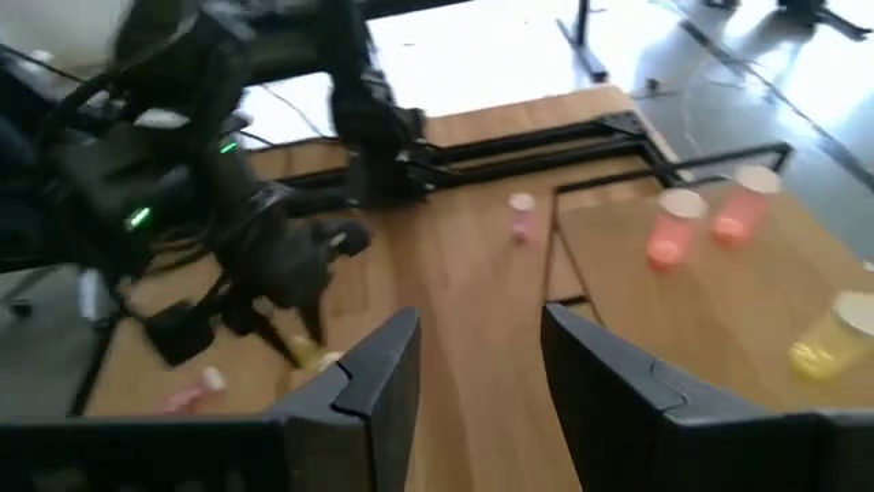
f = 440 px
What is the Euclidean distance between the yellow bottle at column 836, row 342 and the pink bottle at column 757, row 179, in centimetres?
I get 11.5 cm.
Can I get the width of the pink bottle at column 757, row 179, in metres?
Roughly 0.029 m.
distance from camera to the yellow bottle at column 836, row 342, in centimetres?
That's 25.0 cm.
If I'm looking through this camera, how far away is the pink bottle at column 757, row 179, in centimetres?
The camera is 30.5 cm from the pink bottle at column 757, row 179.
